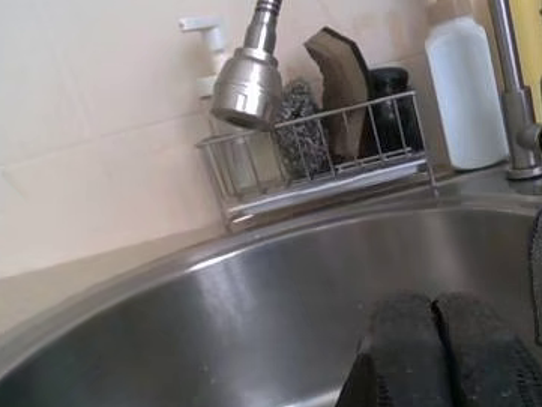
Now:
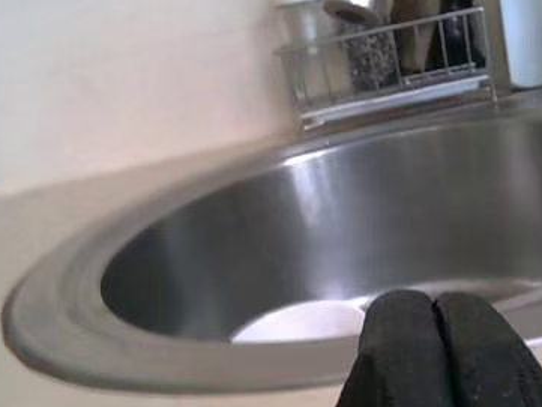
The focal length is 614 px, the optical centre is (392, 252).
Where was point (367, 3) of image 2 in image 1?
[255, 110]
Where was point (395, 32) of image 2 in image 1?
[323, 119]
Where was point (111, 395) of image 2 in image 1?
out of view
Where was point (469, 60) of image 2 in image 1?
[403, 145]
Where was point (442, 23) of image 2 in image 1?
[371, 109]
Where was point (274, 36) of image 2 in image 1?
[202, 127]
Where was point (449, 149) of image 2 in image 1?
[386, 240]
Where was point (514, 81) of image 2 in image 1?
[454, 163]
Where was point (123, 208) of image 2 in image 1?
[22, 325]
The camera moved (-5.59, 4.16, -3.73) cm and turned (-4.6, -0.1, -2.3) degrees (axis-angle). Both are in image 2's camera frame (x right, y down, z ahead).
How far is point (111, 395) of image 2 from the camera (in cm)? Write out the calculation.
Match in image 1: out of view, so can't triangulate
Estimated depth ~ 21.3 cm
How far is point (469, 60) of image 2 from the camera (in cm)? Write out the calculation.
Match in image 1: (403, 145)
Lens distortion: small
Corrected for the turn = (403, 145) rotated by (4.6, 0.1, 2.3) degrees = (410, 94)
Parallax in x = 410 - 469 = -59 px
Pixels from centre = 410 - 392 = 18 px
Depth = (focal length * move right - pixels from centre * move ahead) / parallax = (614 * (-5.59) - 18 * (-3.73)) / (-59) = (-3432.26 - (-67.14)) / (-59) = -3365.12 / (-59) = 57.0 cm
